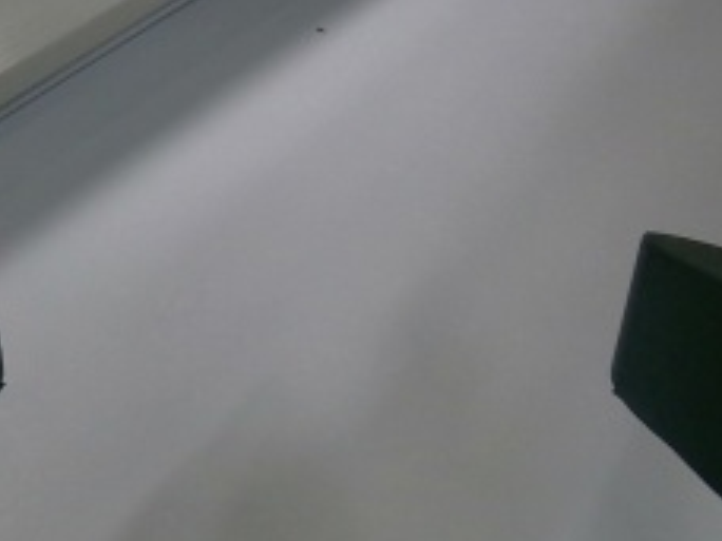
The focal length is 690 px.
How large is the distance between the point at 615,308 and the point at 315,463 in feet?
0.266

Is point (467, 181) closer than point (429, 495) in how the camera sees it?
No

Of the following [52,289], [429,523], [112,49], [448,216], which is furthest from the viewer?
[112,49]

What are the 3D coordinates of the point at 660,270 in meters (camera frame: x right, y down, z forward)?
(0.038, 0.000, 0.094)

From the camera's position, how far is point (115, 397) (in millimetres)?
146

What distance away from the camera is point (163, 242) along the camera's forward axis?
17.2 centimetres

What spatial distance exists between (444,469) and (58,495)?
79mm

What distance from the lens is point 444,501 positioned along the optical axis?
0.140 meters

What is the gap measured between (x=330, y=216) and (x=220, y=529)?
0.084m

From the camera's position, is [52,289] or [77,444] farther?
[52,289]

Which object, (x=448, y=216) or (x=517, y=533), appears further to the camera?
(x=448, y=216)

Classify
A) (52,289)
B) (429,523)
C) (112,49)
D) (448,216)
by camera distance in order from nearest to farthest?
(429,523)
(52,289)
(448,216)
(112,49)

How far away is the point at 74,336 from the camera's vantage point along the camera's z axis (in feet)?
0.503

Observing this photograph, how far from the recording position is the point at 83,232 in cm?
17.2

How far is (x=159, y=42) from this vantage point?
0.716 feet

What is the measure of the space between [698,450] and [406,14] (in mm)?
183

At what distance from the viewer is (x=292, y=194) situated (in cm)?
18.5

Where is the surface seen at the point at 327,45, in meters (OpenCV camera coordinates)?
(-0.011, -0.073, 0.223)

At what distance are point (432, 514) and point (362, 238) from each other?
7.0 cm

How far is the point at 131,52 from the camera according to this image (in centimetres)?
21.4

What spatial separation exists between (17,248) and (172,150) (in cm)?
5.1

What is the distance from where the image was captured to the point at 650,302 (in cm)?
9.6

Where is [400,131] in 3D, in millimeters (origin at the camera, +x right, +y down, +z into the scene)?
(11, -40, 202)
